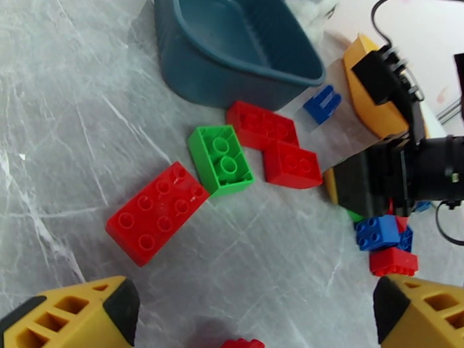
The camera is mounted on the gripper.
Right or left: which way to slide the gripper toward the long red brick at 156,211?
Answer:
Left.
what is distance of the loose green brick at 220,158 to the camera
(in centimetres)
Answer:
Around 20.0 centimetres.
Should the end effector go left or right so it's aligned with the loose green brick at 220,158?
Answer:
Left.
